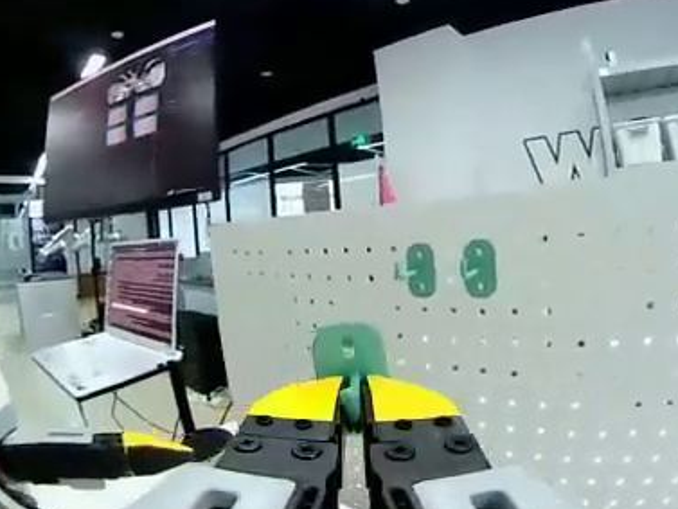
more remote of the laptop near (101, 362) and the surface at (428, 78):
The surface at (428, 78).
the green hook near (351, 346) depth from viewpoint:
13 cm.
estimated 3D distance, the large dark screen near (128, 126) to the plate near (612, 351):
84 cm.
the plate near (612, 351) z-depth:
21 cm.
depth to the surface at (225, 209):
526 cm.
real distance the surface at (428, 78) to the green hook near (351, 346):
298 cm.
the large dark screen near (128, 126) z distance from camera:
67 cm.
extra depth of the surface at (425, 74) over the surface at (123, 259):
183 cm.
